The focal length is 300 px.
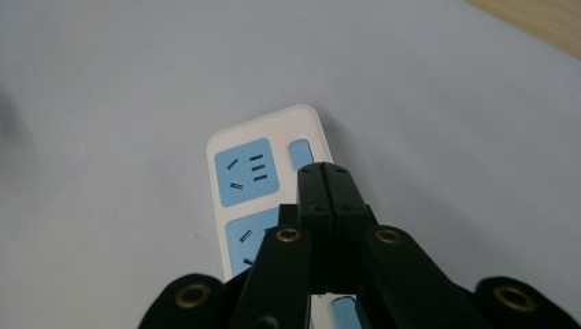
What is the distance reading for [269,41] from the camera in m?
0.23

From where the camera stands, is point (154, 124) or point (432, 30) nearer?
point (432, 30)

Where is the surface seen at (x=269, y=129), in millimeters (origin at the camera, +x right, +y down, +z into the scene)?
(-12, -20, 175)

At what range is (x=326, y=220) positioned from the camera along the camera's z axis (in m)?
0.07

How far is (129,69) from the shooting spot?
0.851 ft

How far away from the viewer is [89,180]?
229 millimetres

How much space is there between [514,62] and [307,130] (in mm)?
139

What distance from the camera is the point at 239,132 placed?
179mm

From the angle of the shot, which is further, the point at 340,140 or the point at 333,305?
the point at 340,140

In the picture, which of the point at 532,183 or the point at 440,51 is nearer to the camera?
the point at 532,183

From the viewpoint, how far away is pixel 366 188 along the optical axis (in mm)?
180

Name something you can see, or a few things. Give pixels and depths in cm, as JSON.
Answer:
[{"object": "tiny red light", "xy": [280, 140], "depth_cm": 17.1}, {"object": "small blue switch", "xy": [300, 155], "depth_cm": 16.5}, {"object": "blue socket", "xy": [244, 172], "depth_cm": 16.9}]

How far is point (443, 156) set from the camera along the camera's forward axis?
0.577ft

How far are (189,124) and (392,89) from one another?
5.81 inches

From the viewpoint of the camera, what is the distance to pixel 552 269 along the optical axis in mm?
145

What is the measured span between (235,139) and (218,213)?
45mm

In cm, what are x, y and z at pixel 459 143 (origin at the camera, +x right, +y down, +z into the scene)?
(10.1, -1.2, 17.6)

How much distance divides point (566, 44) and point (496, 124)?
0.225 feet
